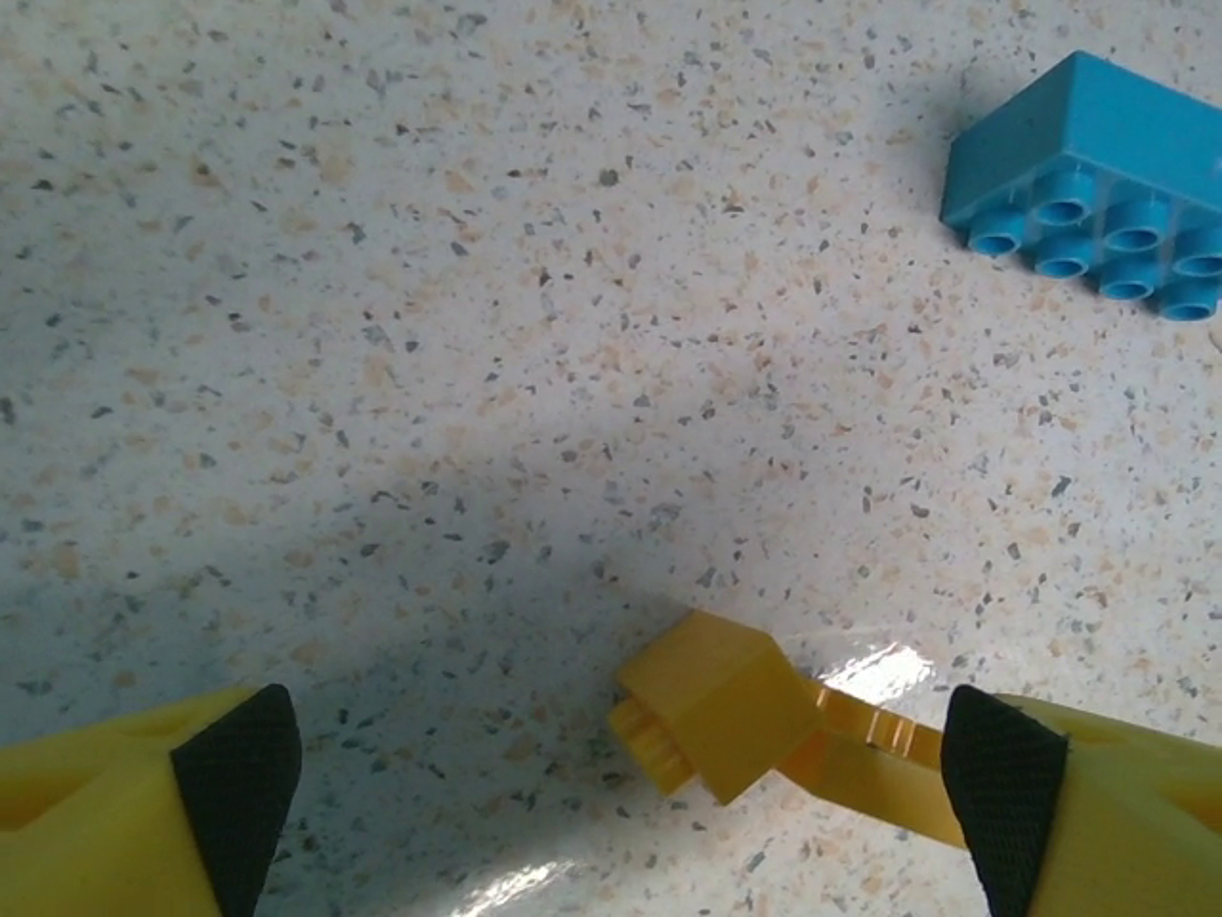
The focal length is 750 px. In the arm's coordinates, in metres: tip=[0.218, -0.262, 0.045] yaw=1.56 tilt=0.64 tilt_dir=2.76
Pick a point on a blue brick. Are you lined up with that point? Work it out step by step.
Blue brick: at (1098, 182)
Where the gripper would land, going straight down: (569, 680)
Error right in the image ~ 0.086 m
Error up in the image ~ 0.085 m
Image right, in the arm's axes = (cos(yaw), sin(yaw)) = (cos(1.56), sin(1.56)) = (0.011, 1.000)
Image up, in the arm's axes = (-sin(yaw), cos(yaw)) = (-1.000, 0.011)
Move = error right * image right + error up * image up = 0.086 * (0.011, 1.000) + 0.085 * (-1.000, 0.011) = (-0.084, 0.087) m
Target = tip + move = (0.218, -0.262) + (-0.084, 0.087) = (0.134, -0.175) m
Length of the move = sqrt((-0.084)**2 + 0.087**2) = 0.121 m
Lined up (within 0.02 m)? 0.121 >= 0.02, so no
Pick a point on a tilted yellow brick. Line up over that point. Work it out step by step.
Tilted yellow brick: at (716, 717)
Where the gripper would land, going straight down: (569, 680)
Error right in the image ~ 0.014 m
Error up in the image ~ 0.000 m
Image right, in the arm's axes = (cos(yaw), sin(yaw)) = (cos(1.56), sin(1.56)) = (0.011, 1.000)
Image up, in the arm's axes = (-sin(yaw), cos(yaw)) = (-1.000, 0.011)
Move = error right * image right + error up * image up = 0.014 * (0.011, 1.000) + 0.000 * (-1.000, 0.011) = (0.000, 0.014) m
Target = tip + move = (0.218, -0.262) + (0.000, 0.014) = (0.218, -0.248) m
Length of the move = sqrt(0.000**2 + 0.014**2) = 0.014 m
Lined up to begin with (within 0.02 m)? 0.014 < 0.02, so yes
